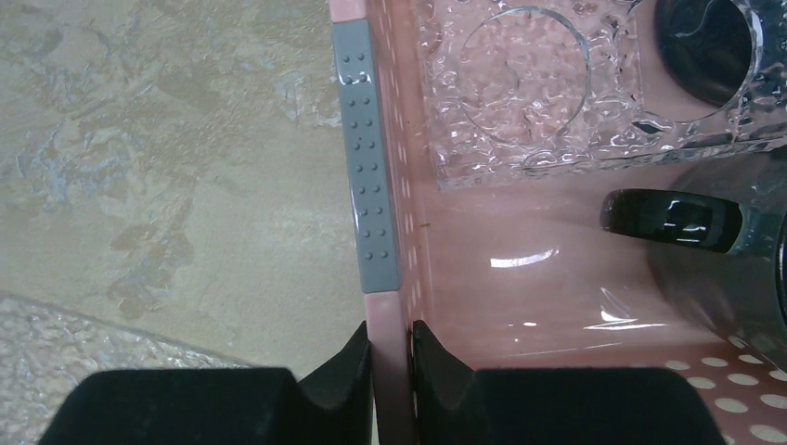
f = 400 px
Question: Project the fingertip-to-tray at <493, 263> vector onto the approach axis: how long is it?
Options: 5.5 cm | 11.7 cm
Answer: 5.5 cm

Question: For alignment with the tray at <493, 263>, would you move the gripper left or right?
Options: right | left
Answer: right

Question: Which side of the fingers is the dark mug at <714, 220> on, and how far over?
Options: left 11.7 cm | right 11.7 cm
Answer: right 11.7 cm

